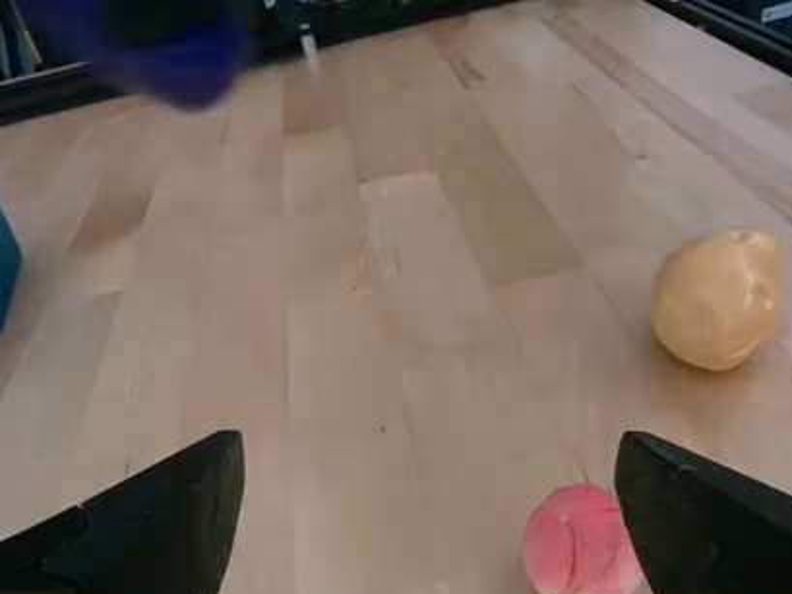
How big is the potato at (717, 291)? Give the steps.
True size ≈ 4.8 cm
Endpoints: (712, 370), (722, 233)
Size in pixels = √((722 - 712)² + (370 - 233)²) = 137 px
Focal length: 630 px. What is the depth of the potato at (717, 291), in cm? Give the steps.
Depth = focal length × true size / size in pixels = 630 × 4.8 / 137 = 22.1 cm
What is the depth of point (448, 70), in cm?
50.0
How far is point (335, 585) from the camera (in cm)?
19.5
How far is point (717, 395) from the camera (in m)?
0.220
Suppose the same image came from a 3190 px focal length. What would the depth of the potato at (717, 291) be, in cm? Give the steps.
Depth = focal length × true size / size in pixels = 3190 × 4.8 / 137 = 111.8 cm
